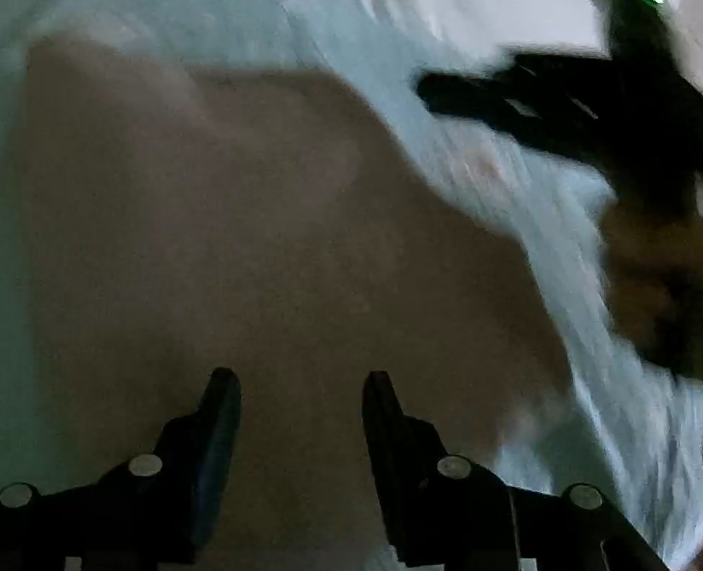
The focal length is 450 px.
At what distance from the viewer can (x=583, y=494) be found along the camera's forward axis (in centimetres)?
6.9

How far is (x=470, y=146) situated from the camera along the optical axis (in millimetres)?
442

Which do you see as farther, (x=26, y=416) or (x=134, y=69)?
(x=134, y=69)

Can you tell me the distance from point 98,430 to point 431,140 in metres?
0.39

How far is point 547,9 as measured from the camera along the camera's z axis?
24.72 inches

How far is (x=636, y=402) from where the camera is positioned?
0.28m

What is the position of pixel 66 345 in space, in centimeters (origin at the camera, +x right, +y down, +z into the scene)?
(-10.2, 2.3, 13.8)

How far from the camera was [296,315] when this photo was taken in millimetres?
177

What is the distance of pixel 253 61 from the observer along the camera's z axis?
0.36 metres

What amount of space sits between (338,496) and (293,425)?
3.1 centimetres

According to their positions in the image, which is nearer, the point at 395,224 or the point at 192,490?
the point at 192,490

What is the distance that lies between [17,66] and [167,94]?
0.472ft

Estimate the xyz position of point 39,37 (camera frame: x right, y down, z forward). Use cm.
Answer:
(-24.7, -20.1, 25.4)

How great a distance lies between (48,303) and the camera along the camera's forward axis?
0.473 feet

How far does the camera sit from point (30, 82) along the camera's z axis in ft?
0.62

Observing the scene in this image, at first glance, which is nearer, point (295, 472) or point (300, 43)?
point (295, 472)

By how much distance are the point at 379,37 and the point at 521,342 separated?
44.0 centimetres
